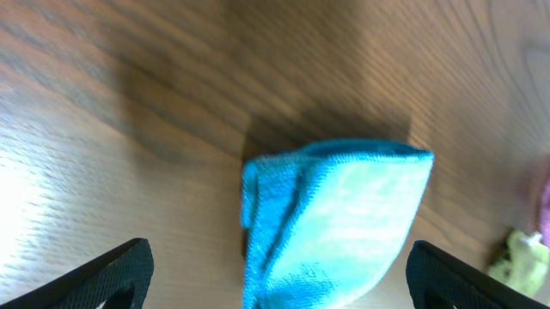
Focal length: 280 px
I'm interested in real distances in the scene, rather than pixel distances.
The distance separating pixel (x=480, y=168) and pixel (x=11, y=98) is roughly 42.8 cm.
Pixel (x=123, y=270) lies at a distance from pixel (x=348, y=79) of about 18.1 cm.
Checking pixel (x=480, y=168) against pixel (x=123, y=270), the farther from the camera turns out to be pixel (x=480, y=168).
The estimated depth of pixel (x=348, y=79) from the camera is 20.4 cm.
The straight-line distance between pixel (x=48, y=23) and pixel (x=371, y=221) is 20.8 cm.
